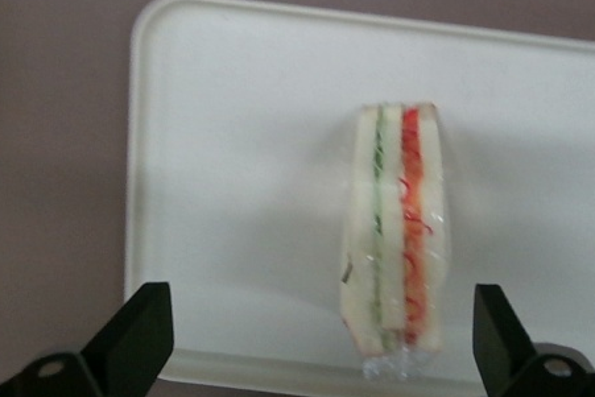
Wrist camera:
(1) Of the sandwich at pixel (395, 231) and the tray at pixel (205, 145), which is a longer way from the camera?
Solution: the tray
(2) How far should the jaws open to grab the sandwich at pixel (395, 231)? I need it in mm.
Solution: 58 millimetres
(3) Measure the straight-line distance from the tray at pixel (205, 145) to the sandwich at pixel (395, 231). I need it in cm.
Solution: 14.2 centimetres
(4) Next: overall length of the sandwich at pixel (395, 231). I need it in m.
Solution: 0.147 metres
